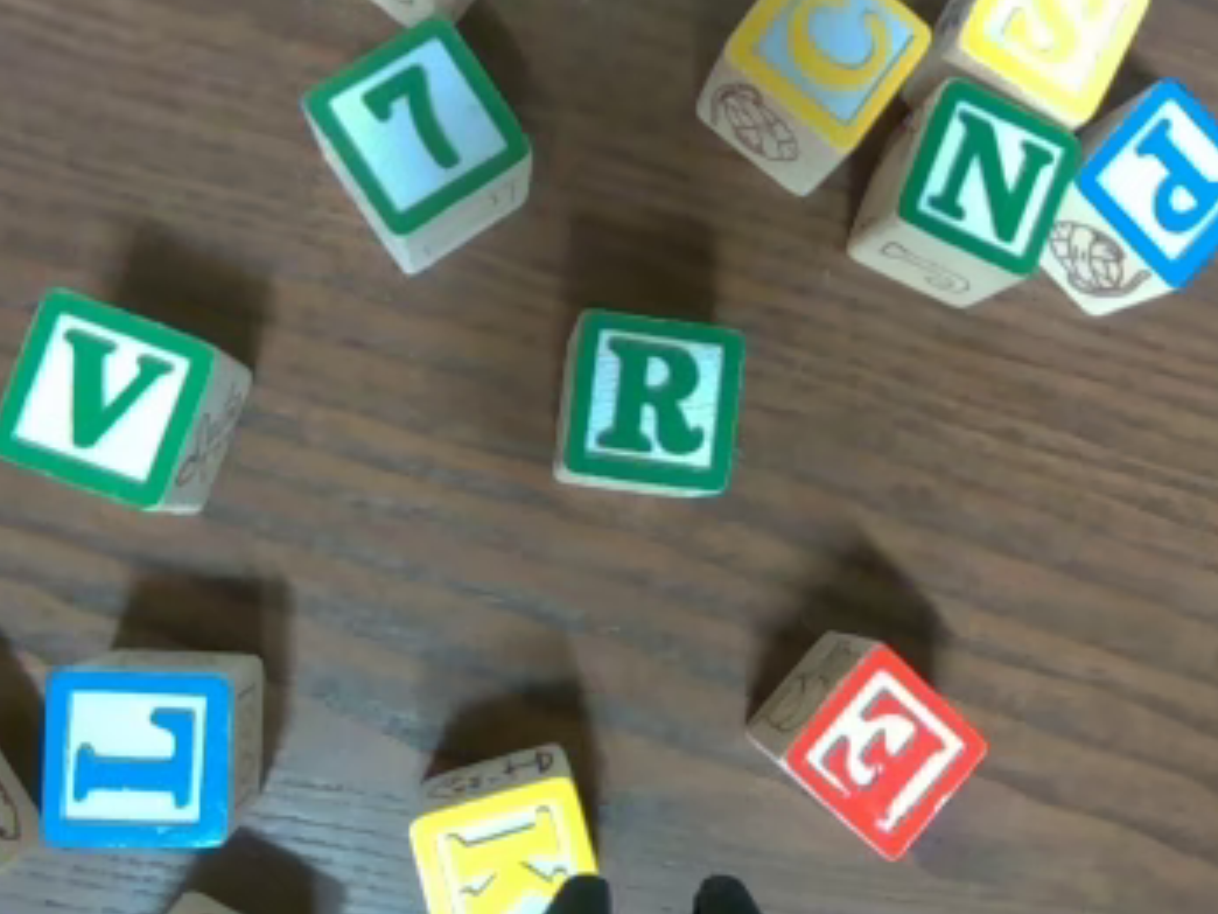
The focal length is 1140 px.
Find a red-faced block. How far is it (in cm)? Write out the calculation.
Position in the image: (862, 733)
Endpoints: (819, 796), (919, 680)
Apparent size = sqrt((919 - 819)**2 + (796 - 680)**2) = 153 px
Real size ~ 2.8 cm
Distance from the camera = focal length * real size / apparent size = 1140 * 2.8 / 153 = 20.9 cm
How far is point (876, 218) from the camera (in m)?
0.22
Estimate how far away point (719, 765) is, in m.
0.24
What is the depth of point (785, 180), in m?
0.23
